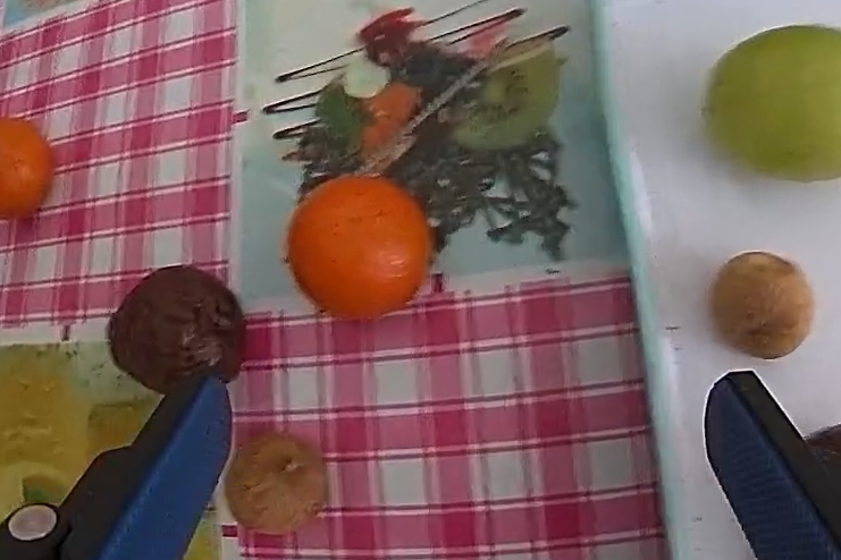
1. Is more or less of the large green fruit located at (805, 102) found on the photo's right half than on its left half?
more
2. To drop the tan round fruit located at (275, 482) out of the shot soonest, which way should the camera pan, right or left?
right
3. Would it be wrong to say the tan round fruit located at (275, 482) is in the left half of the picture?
no
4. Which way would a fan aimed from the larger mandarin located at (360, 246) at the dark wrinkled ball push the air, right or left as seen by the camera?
left
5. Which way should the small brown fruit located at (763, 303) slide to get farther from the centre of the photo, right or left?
right
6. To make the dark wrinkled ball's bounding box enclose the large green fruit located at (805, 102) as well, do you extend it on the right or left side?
right
